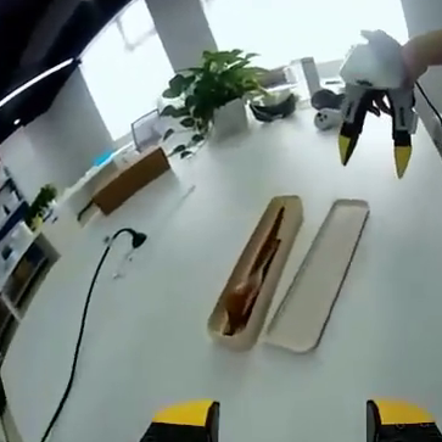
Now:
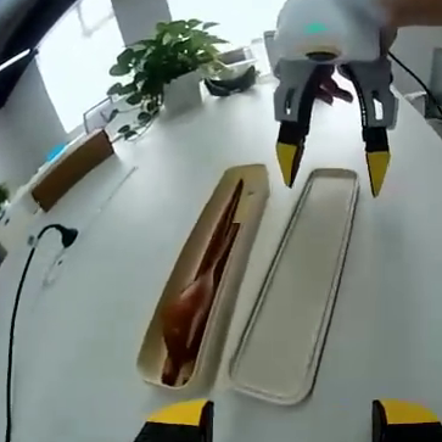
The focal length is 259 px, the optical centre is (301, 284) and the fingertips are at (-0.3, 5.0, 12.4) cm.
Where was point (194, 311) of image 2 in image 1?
[247, 295]
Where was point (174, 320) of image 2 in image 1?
[234, 300]
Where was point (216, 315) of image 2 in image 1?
[260, 302]
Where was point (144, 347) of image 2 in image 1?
[212, 315]
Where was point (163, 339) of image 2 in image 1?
[226, 310]
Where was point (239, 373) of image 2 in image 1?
[273, 332]
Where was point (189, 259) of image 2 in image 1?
[245, 263]
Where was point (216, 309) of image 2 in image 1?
[261, 298]
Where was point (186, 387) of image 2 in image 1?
[240, 338]
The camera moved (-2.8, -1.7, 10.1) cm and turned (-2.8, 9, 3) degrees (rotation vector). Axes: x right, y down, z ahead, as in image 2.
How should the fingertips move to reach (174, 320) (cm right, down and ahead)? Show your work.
In image 1: (234, 300)
Lens distortion: too large to triangulate
Depth by eye ~ 16.9 cm
Right of the camera ~ -9.1 cm
Down from the camera ~ 2.6 cm
From the fingertips = (right, down, depth) - fingertips = (-9.1, 2.6, 16.9) - (-0.3, 5.0, 12.4) = (-8.8, -2.4, 4.5) cm
If I closed now, would that point be between the fingertips? no
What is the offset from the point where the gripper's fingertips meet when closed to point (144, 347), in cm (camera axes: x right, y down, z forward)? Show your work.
In image 1: (212, 315)
Lens distortion: too large to triangulate
Depth by eye ~ 15.2 cm
Right of the camera ~ -10.9 cm
Down from the camera ~ 4.4 cm
From the fingertips = (right, down, depth) - fingertips = (-10.9, 4.4, 15.2) - (-0.3, 5.0, 12.4) = (-10.6, -0.6, 2.8) cm
If I closed now, would that point be between the fingertips? no
